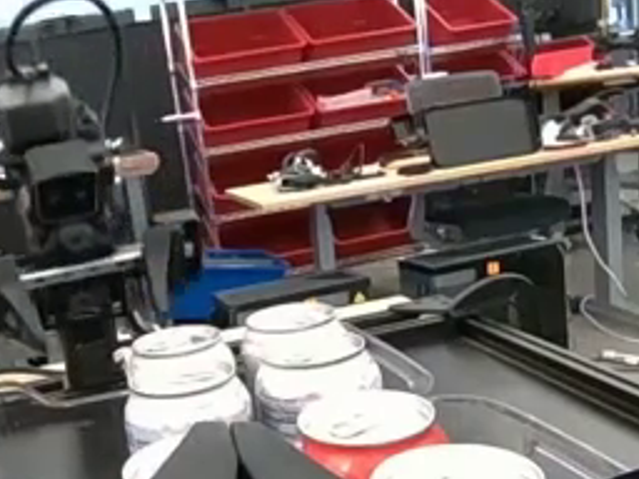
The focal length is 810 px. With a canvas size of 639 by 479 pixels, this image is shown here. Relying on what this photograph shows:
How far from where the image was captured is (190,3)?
372.4 centimetres

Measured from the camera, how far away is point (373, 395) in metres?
0.355

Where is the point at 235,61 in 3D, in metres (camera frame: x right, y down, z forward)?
(-0.375, -0.775, 3.611)

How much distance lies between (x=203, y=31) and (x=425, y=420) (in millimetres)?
3453

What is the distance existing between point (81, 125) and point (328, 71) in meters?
3.215

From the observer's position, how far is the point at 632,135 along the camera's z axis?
327.9cm

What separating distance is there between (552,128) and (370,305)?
260.6 cm

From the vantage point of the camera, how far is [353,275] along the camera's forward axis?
9.122 ft

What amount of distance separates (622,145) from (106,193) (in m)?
2.898

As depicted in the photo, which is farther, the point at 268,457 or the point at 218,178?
the point at 218,178

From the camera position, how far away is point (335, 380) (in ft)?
1.317

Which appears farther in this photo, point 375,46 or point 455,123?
point 375,46

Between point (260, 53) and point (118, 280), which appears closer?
point (118, 280)

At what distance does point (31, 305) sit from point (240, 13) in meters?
3.301

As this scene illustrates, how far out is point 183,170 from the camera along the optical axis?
3.650 m

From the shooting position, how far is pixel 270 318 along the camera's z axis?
465 mm

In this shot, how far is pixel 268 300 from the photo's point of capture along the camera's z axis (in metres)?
2.516

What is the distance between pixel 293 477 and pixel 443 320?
792 mm

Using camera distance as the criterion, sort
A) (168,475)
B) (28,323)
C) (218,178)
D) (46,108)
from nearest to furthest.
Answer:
(168,475), (28,323), (46,108), (218,178)

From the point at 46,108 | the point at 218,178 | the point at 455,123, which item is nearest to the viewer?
the point at 46,108

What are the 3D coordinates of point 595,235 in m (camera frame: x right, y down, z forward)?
(1.140, -0.004, 3.776)

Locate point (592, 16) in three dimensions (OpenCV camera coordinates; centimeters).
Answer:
(146.8, -122.6, 503.0)

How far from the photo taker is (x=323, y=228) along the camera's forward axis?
334.3cm
